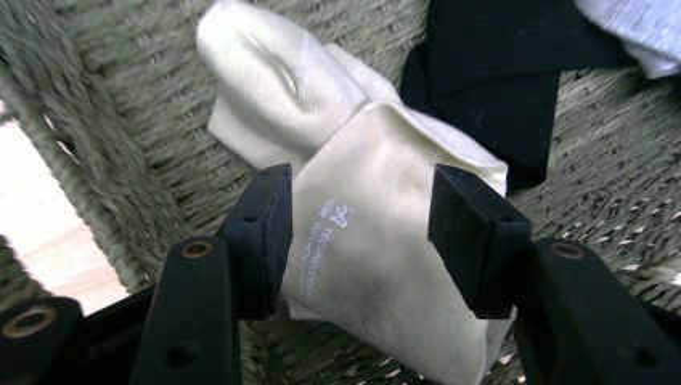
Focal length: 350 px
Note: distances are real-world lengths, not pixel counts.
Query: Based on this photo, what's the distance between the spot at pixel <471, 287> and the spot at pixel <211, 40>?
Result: The distance is about 4.5 in.
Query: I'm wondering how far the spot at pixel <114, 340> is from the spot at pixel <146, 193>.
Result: Close to 3.4 in.
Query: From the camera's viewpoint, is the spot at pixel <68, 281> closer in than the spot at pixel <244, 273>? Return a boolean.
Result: false
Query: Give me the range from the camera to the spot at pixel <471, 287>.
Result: It's roughly 3.3 in from the lens.
